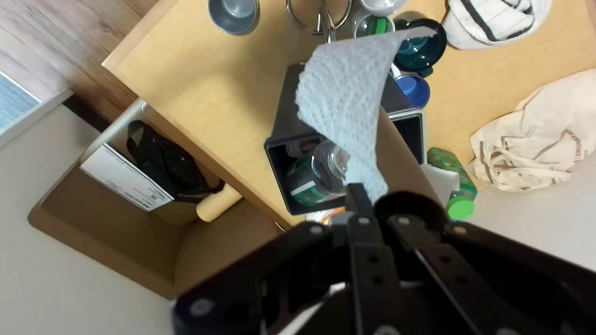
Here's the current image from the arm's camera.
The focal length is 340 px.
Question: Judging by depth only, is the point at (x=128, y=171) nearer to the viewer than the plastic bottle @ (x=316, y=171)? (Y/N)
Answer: N.

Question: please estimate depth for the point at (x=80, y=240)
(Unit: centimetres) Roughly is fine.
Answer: Roughly 125 cm from the viewpoint.

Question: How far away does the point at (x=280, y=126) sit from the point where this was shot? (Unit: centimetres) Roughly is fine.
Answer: The depth is 51 cm.

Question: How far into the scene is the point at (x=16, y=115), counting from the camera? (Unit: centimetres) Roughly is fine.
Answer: It's 167 cm away.

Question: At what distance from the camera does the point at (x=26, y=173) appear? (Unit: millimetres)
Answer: Looks like 1281 mm.

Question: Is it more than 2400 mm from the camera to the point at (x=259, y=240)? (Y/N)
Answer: N.

